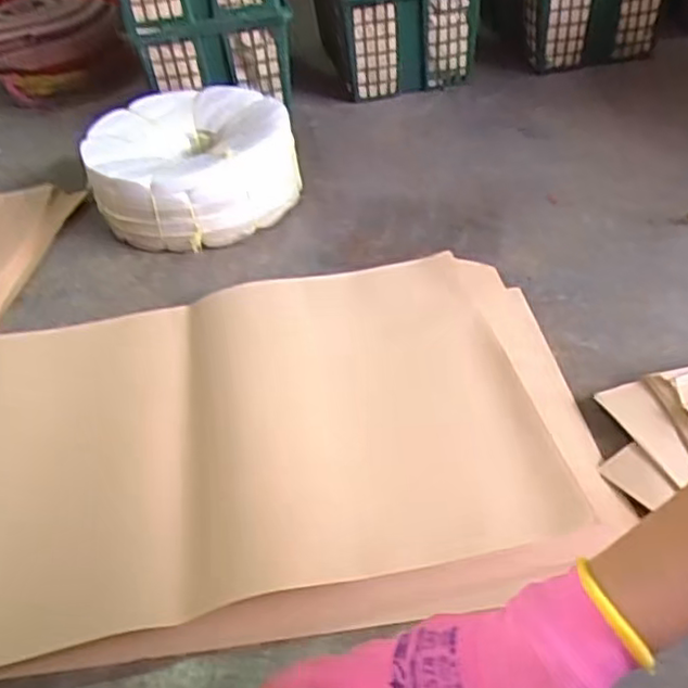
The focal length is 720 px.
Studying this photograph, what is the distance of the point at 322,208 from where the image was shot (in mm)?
1180

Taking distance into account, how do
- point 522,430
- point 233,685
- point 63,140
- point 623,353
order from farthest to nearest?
point 63,140, point 623,353, point 522,430, point 233,685

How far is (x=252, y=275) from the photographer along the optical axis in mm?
1050

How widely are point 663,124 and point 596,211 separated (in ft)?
1.28

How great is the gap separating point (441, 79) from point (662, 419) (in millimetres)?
1088

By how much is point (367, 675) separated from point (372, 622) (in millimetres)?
276

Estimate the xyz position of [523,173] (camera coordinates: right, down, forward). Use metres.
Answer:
(0.321, -0.306, 1.283)

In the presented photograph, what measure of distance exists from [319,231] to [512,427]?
0.52 m

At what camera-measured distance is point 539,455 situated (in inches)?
28.40

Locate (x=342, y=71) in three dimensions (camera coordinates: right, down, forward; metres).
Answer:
(-0.004, -0.602, 1.581)

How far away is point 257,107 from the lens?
124.4 centimetres

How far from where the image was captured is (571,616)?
1.088 feet

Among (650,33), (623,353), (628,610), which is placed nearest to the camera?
(628,610)

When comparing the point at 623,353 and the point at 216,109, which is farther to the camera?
the point at 216,109

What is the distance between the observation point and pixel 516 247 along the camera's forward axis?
41.94 inches

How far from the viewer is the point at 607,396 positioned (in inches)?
31.43

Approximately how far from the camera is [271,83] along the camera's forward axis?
4.841 feet

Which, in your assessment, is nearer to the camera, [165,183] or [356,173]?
[165,183]

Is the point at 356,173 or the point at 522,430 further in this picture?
the point at 356,173

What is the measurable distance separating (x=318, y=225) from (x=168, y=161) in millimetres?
270

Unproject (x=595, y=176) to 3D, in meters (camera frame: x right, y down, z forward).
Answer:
(0.439, -0.293, 1.252)

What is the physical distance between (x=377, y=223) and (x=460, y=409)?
0.47m

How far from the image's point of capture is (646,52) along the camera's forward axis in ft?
5.46
